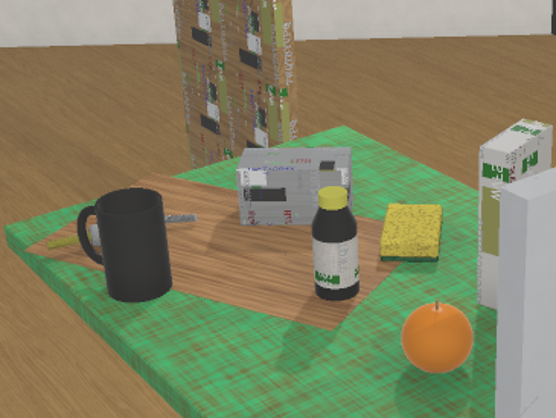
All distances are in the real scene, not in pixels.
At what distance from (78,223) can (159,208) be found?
4.12 inches

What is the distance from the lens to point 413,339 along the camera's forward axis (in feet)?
3.40

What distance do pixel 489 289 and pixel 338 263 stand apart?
15.8 cm

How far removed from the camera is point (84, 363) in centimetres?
255.0

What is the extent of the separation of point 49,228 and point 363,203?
37.9 cm

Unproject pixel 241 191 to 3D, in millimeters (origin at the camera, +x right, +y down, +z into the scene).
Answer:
(-43, -21, 1349)

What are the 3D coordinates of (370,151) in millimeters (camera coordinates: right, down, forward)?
(127, -78, 1549)

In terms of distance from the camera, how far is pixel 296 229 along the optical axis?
1350 millimetres

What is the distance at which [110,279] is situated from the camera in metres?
1.22

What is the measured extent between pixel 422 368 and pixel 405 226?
0.27m

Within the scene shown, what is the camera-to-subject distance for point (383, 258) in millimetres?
1262

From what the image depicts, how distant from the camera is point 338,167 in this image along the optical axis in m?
1.33

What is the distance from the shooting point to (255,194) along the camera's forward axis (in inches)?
53.09

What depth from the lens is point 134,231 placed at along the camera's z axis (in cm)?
118.5

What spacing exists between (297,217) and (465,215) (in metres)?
0.20

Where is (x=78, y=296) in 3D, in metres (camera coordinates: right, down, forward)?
(-0.213, 0.094, 1.245)

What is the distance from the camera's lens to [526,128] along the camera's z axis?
1.12 metres
